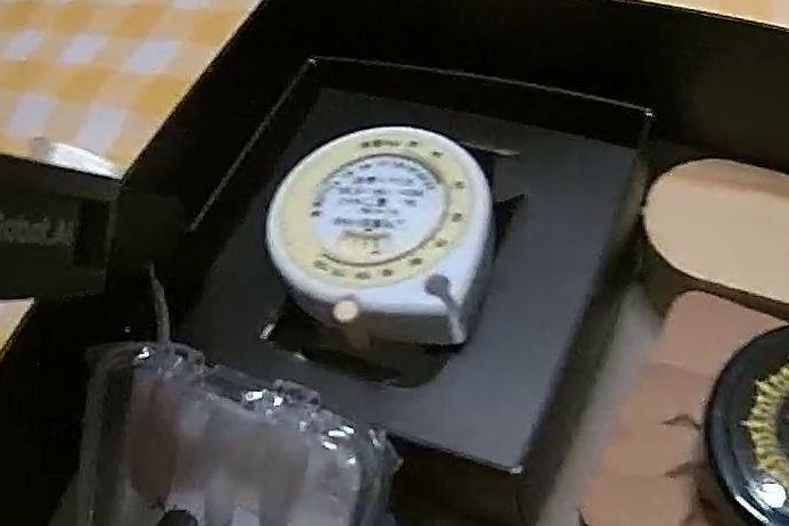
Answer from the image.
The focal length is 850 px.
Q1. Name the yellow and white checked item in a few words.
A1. A checked tablecloth or cloth

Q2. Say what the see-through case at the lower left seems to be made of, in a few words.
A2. Clear plastic

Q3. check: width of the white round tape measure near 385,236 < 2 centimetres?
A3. No

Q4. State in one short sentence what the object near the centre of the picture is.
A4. It looks like a white round tape measure with a pale yellow ring and printed text on its face.

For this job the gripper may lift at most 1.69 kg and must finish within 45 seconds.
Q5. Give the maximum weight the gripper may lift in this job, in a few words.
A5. 1.69 kg

